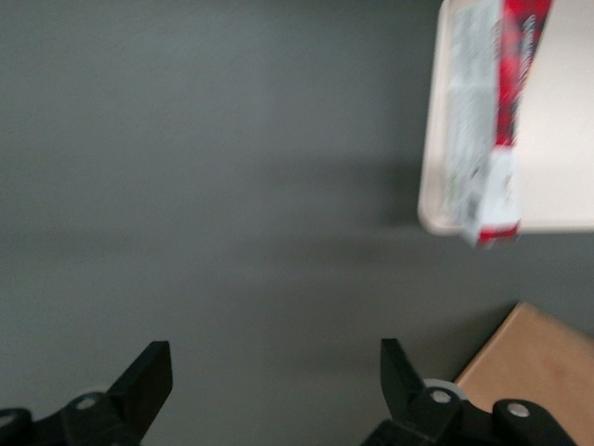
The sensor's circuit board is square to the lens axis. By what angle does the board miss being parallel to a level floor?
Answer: 19 deg
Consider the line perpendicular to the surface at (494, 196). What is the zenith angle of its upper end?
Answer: 14 deg
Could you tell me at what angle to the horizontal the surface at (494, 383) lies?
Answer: 89 deg
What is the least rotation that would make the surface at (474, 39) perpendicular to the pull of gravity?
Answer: 83 deg
